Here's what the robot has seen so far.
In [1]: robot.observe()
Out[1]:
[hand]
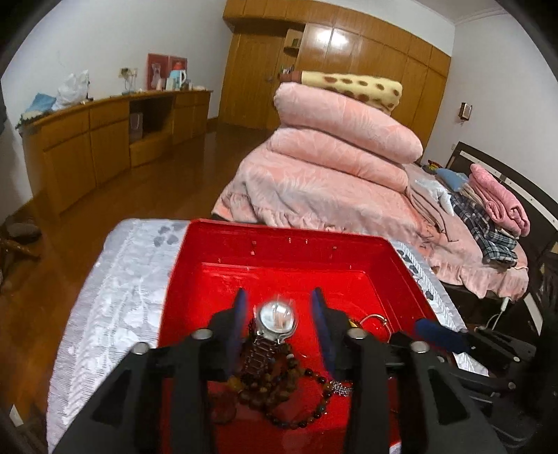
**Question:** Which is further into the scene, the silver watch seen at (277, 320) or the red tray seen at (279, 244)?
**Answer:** the red tray

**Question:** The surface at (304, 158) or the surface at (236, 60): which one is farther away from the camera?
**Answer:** the surface at (236, 60)

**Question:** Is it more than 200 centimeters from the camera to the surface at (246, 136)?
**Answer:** yes

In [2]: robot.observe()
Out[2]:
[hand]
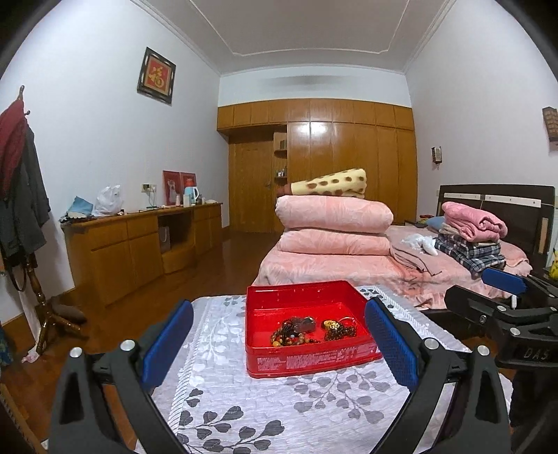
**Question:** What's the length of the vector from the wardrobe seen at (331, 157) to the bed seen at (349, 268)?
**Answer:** approximately 277.7 centimeters

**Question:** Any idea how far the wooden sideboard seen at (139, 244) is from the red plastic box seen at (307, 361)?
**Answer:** approximately 167.6 centimeters

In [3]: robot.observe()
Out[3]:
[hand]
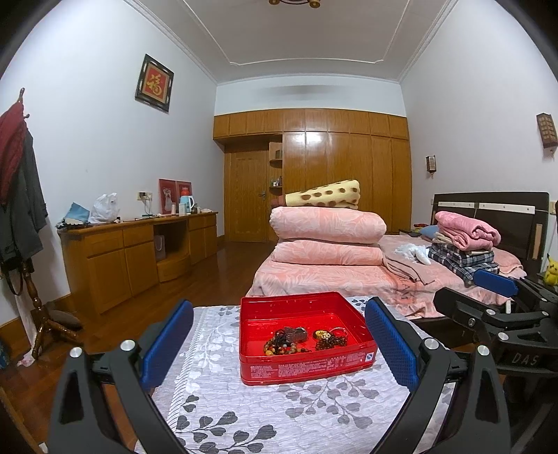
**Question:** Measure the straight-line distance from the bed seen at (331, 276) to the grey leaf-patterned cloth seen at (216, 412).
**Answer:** approximately 86.0 centimeters

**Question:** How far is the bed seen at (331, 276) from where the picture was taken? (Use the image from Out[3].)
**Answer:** approximately 100.9 centimeters

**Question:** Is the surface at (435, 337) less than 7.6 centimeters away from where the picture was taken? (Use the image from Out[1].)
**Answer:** no

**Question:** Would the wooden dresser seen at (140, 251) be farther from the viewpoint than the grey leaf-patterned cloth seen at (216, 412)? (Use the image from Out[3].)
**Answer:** yes

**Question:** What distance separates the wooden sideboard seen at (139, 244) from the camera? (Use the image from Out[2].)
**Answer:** approximately 147.4 centimeters

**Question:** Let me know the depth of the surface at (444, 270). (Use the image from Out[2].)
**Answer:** approximately 85.8 centimeters

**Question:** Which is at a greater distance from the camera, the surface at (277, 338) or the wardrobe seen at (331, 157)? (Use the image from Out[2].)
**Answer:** the wardrobe seen at (331, 157)

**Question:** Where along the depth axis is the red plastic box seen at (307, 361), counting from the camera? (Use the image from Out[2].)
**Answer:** approximately 28.7 centimeters

